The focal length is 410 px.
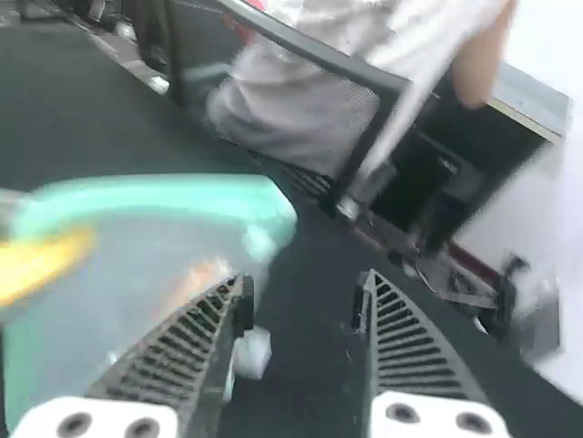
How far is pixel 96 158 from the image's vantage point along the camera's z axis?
0.486 metres

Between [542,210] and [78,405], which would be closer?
[78,405]

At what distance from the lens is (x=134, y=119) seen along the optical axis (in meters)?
0.558

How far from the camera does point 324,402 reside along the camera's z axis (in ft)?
1.211

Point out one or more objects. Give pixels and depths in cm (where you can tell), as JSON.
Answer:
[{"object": "small white tag", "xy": [250, 350], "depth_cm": 36.3}, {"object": "pouch", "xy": [138, 237]}]

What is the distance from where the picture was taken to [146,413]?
0.249ft

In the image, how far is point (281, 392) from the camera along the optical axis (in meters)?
0.361

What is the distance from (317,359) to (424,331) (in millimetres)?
323

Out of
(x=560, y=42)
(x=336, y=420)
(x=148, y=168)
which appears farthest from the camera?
(x=560, y=42)

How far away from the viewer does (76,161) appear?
472mm

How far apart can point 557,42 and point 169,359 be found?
5.271 ft

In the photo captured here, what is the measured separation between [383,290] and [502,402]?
0.411 m

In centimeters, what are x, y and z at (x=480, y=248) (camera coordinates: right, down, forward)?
(79.9, 14.8, 171.0)

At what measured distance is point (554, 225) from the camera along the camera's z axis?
1453 millimetres

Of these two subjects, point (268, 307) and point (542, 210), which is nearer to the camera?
point (268, 307)

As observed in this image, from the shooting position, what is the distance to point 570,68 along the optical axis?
1302 mm

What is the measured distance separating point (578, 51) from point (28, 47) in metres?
1.464

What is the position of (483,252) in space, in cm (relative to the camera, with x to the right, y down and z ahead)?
(80.7, 16.2, 170.2)
